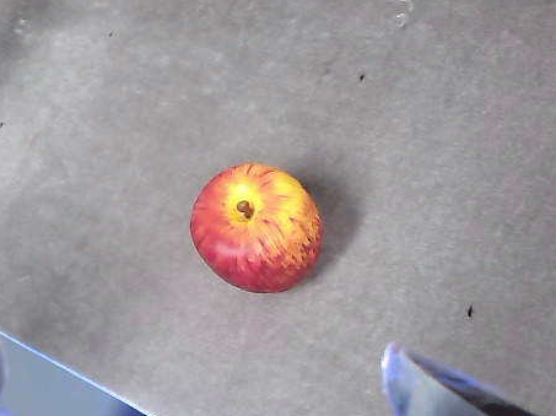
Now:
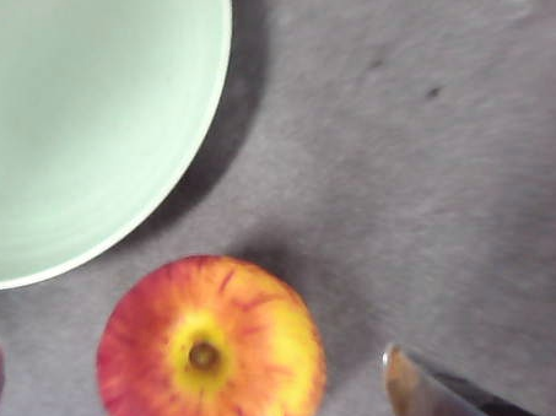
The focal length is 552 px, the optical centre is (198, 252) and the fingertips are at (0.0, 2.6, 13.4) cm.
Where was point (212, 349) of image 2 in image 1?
[249, 203]
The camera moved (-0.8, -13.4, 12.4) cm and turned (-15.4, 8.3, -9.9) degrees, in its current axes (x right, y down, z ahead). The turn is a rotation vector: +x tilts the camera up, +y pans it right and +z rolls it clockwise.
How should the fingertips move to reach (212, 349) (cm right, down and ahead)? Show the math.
In image 1: (249, 203)
Lens distortion: small
Corrected for the turn = (249, 203) rotated by (15.4, -8.3, 9.9) degrees = (191, 50)
Parallax in y = 50 - 349 = -299 px
Pixels from centre = 50 - 252 = -202 px
Depth = (focal length * move down - pixels from centre * move ahead) / parallax = (552 * (-13.4) - (-202) * 12.4) / (-299) = (-7396.8 - (-2504.8)) / (-299) = -4892 / (-299) = 16.4 cm
Right of the camera = (x - centre x) * depth / focal length = (212 - 198) * 16.4 / 552 = 0.4 cm
Down from the camera = (y - centre y) * depth / focal length = (349 - 252) * 16.4 / 552 = 2.9 cm
From the fingertips = (right, down, depth) - fingertips = (0.4, 2.9, 16.4) - (0.0, 2.6, 13.4) = (0.4, 0.3, 3.0) cm
Would closing now pinch that exact spot? no
